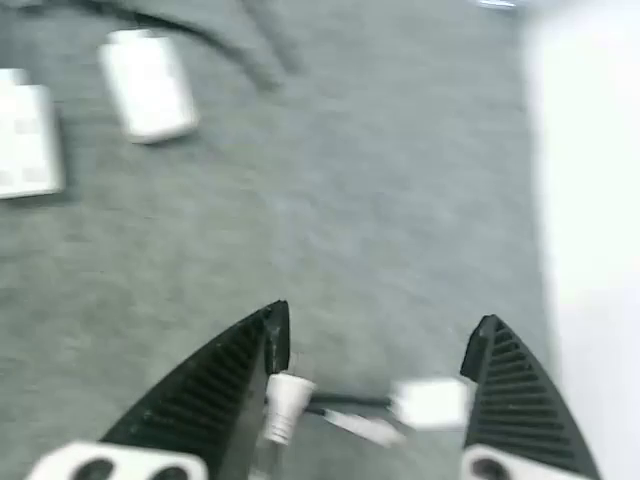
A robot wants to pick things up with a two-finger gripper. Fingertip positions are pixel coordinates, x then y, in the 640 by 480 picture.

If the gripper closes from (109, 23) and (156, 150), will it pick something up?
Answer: Yes

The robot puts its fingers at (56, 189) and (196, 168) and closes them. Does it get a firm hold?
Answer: No

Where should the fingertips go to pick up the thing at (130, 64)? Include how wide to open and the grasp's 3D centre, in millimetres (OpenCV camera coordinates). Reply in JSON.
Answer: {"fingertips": [[96, 99], [191, 77]], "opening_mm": 52, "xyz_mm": [-99, -82, 244]}

